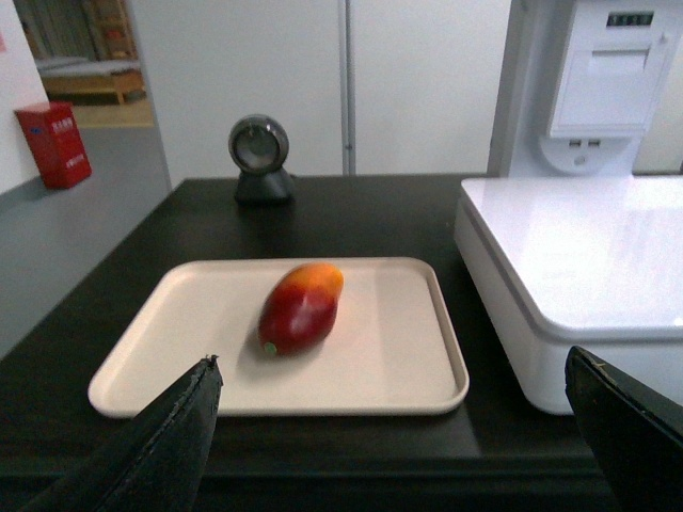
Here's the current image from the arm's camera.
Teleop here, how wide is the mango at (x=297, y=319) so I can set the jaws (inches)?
2.5 inches

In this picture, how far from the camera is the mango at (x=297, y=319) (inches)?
14.0 inches

